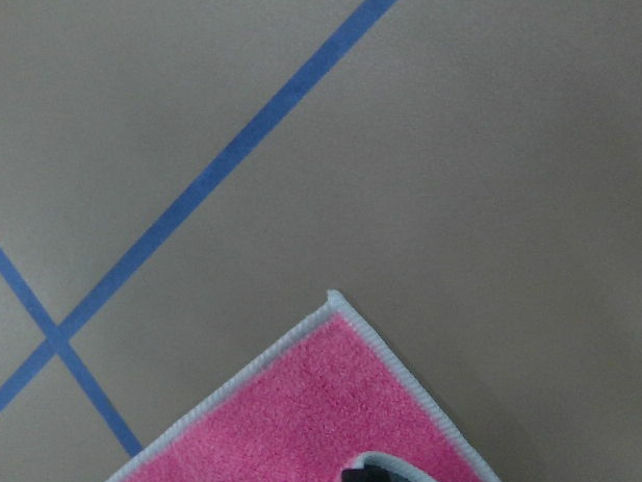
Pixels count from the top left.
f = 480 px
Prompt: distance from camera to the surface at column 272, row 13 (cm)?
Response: 21.3 centimeters

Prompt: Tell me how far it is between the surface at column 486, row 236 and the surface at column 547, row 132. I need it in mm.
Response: 46 millimeters

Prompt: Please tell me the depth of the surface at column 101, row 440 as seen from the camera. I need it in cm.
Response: 25.5 centimeters

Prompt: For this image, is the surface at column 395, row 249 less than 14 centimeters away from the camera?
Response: no

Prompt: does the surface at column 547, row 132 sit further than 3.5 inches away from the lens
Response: yes

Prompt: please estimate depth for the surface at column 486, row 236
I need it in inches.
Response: 7.7 inches

